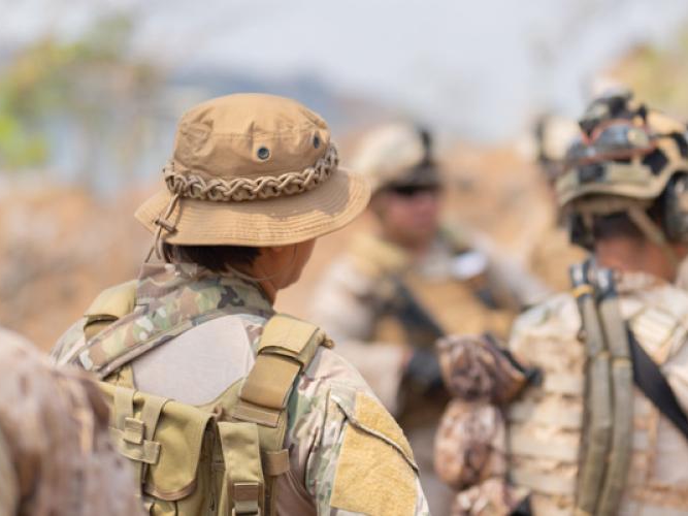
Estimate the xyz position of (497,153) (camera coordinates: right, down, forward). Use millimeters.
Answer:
(4127, -2811, 37370)

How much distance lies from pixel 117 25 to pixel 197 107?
17680 mm

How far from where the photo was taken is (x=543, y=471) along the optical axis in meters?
4.03

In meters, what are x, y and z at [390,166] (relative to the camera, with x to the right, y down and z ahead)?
(0.23, -0.46, 6.94)

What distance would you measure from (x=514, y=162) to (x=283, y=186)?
33033 mm

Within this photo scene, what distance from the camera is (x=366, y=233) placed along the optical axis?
7.07 metres

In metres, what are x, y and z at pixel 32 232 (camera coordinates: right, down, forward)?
(-5.78, -0.47, 25.83)

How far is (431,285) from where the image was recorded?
23.0 ft

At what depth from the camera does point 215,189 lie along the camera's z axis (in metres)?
3.06

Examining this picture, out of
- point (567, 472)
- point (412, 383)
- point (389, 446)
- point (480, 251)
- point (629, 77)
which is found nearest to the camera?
point (389, 446)

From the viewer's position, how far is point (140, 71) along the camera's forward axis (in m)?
20.6

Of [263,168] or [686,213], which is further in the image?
[686,213]

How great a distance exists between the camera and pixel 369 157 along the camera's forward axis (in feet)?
22.8

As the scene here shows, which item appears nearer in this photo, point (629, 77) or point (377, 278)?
point (377, 278)

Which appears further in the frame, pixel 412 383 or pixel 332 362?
pixel 412 383

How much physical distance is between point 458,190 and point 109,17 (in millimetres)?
12836

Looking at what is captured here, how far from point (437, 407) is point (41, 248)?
19.0 m

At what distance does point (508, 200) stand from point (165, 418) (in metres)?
30.7

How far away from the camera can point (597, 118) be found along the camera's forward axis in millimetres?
4198

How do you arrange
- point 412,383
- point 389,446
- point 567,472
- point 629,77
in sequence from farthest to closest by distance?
1. point 629,77
2. point 412,383
3. point 567,472
4. point 389,446

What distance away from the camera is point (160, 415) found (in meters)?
2.94

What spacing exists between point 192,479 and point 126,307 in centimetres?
55

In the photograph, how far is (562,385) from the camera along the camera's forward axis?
4.01m
